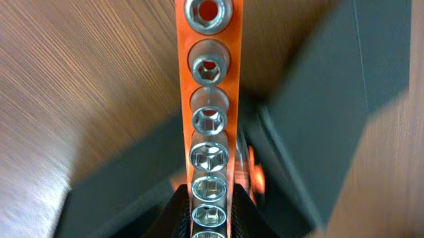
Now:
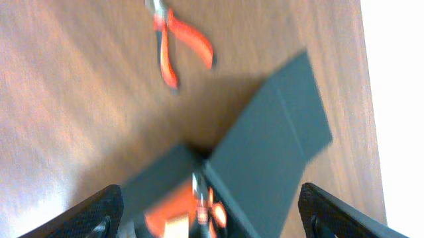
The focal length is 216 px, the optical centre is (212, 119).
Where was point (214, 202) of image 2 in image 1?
[255, 165]
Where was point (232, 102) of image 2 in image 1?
[291, 29]
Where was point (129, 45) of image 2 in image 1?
out of view
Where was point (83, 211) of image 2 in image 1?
on the gripper
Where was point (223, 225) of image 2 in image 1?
[263, 190]
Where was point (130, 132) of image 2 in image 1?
[147, 66]
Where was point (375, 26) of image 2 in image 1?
out of view
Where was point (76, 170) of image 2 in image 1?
[77, 116]
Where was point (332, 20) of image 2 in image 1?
out of view
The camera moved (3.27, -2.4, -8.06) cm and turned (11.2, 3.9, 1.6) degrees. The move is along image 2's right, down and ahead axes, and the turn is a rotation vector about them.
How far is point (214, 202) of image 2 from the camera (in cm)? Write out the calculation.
Match in image 1: (255, 165)
Lens distortion: small
With the camera's turn undone = (255, 165) rotated by (-11.2, -3.9, -1.6) degrees = (244, 210)
Disparity in x = 244 - 214 = 30 px
Pixels from centre = 244 - 212 = 32 px
Depth = (focal length * move right - pixels from centre * move ahead) / disparity = (216 * 3.27 - 32 * (-8.06)) / 30 = (706.32 - (-257.92)) / 30 = 964.24 / 30 = 32.1 cm
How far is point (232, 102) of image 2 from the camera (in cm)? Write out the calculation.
Match in image 1: (291, 29)
Lens distortion: small
With the camera's turn undone = (291, 29) rotated by (-11.2, -3.9, -1.6) degrees = (269, 75)
Disparity in x = 269 - 232 = 37 px
Pixels from centre = 269 - 212 = 57 px
Depth = (focal length * move right - pixels from centre * move ahead) / disparity = (216 * 3.27 - 57 * (-8.06)) / 37 = (706.32 - (-459.42)) / 37 = 1165.74 / 37 = 31.5 cm
